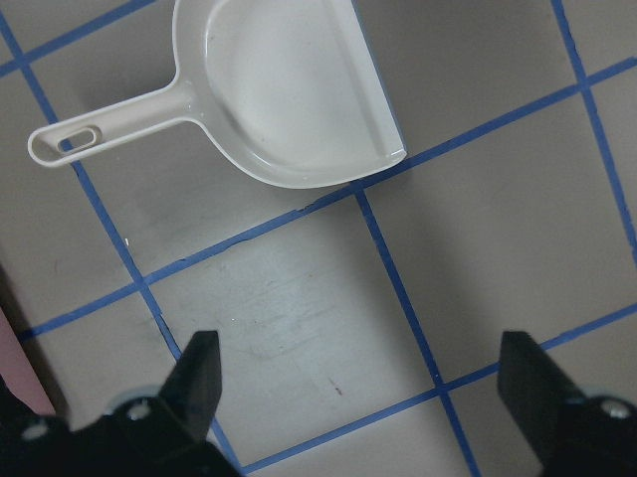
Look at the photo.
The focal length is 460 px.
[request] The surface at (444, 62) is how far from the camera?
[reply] 0.450 m
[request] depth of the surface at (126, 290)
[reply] 0.468 m
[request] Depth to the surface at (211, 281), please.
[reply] 0.468 m
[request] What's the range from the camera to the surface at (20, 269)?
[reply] 0.464 m
